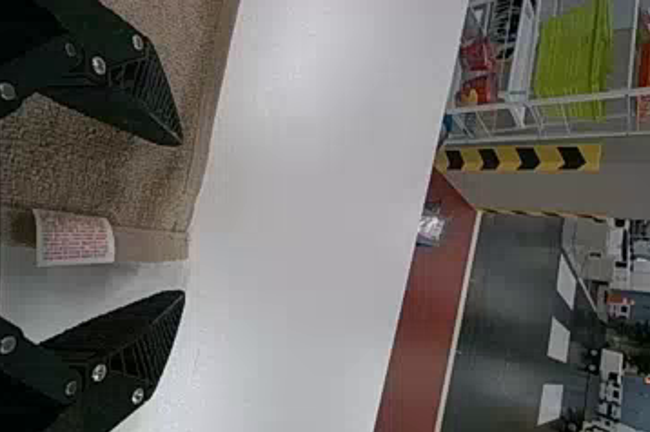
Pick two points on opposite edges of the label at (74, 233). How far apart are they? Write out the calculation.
Actual size ≈ 2.0 cm
Edge pixels: (74, 215), (74, 264)
Size in the image = 264 - 215 = 49 px
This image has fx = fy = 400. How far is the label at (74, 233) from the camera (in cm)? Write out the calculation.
Distance = focal length * actual size / size in the image = 400 * 2.0 / 49 = 16.3 cm
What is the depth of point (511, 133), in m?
2.02
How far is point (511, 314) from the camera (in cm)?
386.6
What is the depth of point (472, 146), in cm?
209.5
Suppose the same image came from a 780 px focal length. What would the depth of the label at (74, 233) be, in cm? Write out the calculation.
Distance = focal length * actual size / size in the image = 780 * 2.0 / 49 = 31.8 cm
